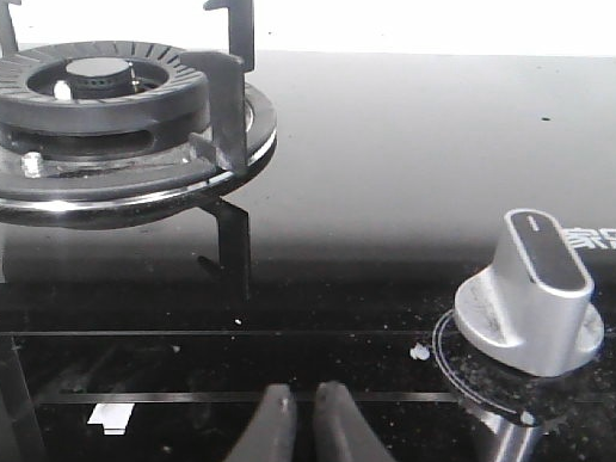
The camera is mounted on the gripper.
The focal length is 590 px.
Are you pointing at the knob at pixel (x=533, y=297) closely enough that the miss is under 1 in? no
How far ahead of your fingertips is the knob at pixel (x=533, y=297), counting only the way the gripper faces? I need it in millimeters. 43 mm more.
